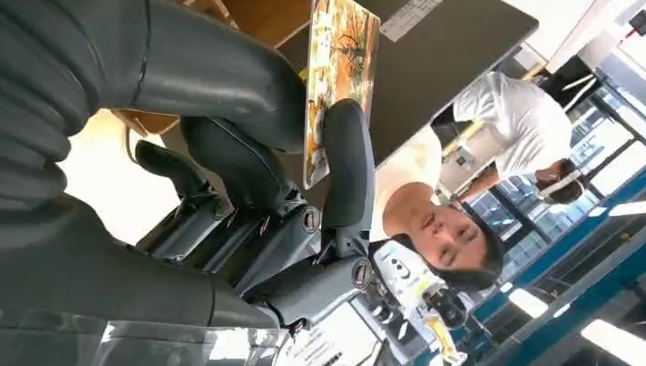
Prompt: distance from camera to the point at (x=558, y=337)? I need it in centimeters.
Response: Maybe 364.6 cm.

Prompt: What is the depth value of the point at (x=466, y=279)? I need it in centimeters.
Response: 88.6 cm from the camera.

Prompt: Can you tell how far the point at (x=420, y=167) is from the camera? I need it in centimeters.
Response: It's roughly 99.4 cm from the lens.

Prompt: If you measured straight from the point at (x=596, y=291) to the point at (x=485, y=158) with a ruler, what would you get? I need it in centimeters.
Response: Approximately 209.1 cm.

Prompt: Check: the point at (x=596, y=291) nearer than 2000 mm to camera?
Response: No

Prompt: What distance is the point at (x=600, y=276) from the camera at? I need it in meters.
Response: Close to 3.639 m.

